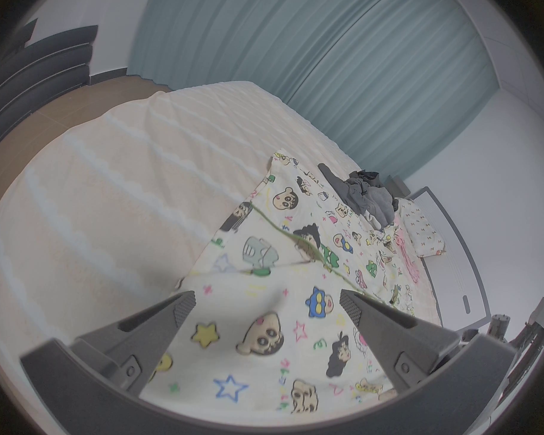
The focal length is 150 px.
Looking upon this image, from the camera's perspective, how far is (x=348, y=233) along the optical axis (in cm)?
34.1

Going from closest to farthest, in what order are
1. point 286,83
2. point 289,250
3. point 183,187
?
point 183,187
point 289,250
point 286,83

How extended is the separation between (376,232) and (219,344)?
52.0 cm

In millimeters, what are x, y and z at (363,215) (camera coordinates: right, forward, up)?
(317, 492, 5)

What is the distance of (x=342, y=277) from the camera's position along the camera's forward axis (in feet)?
0.77

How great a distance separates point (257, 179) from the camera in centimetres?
25.5

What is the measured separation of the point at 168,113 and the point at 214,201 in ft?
0.71

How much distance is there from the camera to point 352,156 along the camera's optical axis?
57.44 inches

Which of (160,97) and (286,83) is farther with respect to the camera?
(286,83)

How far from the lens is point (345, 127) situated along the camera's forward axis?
4.081 feet

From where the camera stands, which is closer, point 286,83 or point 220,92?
point 220,92

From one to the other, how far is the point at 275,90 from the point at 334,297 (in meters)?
1.46

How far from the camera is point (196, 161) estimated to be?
19.9 cm

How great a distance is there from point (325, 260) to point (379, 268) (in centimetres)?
25.8

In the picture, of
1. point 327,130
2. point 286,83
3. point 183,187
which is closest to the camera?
point 183,187

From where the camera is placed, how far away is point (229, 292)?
126 mm

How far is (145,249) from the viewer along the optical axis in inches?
4.28

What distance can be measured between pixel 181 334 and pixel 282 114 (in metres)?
0.82

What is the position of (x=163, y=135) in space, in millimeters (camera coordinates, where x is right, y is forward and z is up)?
(-165, 185, 126)

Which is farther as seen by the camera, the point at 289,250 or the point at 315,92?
the point at 315,92

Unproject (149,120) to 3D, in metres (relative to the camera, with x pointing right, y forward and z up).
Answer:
(-0.201, 0.182, 0.161)

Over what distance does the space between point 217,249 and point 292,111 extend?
3.448 feet

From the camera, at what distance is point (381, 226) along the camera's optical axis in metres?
0.48
